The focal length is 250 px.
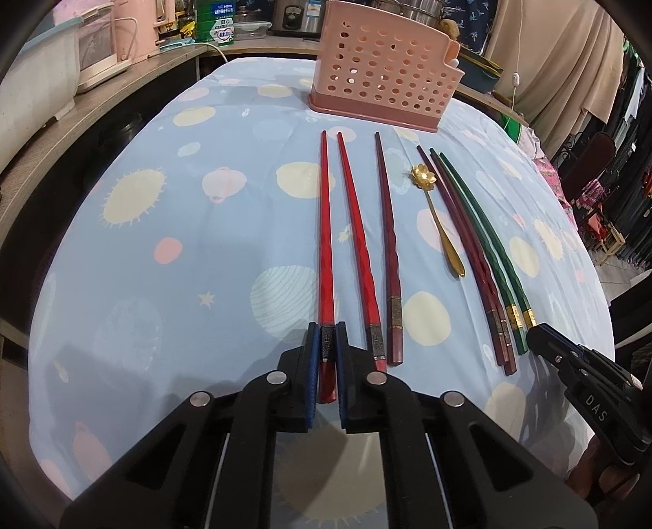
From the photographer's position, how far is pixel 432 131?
293 millimetres

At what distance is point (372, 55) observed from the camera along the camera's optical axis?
0.200 meters

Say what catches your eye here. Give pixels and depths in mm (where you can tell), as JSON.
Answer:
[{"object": "wooden counter", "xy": [102, 109]}, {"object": "gold flower-headed spoon", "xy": [451, 252], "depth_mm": 170}, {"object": "blue patterned cloth", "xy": [228, 252], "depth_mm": 143}, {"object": "pink perforated utensil holder", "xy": [383, 68], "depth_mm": 214}]

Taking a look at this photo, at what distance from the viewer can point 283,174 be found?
7.36 inches

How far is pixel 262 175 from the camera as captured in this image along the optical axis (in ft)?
0.602

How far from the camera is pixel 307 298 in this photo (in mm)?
136

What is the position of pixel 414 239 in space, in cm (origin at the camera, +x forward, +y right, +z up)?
(17.5, 6.4, 1.8)

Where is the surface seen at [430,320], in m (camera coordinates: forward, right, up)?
(0.141, 0.064, -0.034)

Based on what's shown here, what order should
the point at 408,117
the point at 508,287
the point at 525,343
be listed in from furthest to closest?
1. the point at 408,117
2. the point at 508,287
3. the point at 525,343

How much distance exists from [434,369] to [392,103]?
0.291 metres

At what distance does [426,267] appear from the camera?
0.162 m

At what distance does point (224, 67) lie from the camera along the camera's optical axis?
0.353 metres

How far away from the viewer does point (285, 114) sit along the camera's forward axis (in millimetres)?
246

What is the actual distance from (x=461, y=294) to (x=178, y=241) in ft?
0.631

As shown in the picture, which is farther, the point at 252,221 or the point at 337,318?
the point at 252,221

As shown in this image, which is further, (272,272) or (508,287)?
(508,287)

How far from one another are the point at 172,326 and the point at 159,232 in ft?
0.226

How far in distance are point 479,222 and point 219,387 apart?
244 millimetres
